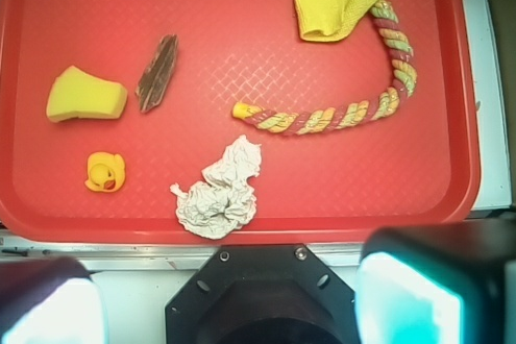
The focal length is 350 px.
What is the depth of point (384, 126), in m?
0.29
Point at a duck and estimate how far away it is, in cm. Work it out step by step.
Pixel: (104, 170)
Opposite edges: (105, 152), (105, 192)
Size in the image = 192 - 152 = 40 px
True size ≈ 3.1 cm
Depth = focal length × true size / size in the image = 350 × 3.1 / 40 = 27.1 cm
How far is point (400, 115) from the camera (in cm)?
29.3
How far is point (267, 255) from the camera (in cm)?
25.7
